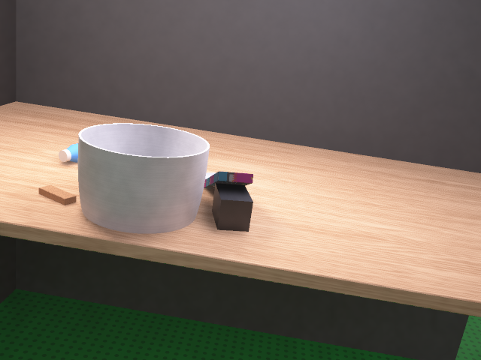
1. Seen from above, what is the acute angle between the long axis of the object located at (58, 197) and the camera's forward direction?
59 degrees
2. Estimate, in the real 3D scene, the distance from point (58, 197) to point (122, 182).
21 centimetres
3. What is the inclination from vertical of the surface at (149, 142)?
1 degree
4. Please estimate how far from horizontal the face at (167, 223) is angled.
80 degrees
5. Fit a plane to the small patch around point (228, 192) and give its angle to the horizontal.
0 degrees
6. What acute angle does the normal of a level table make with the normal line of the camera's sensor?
72 degrees
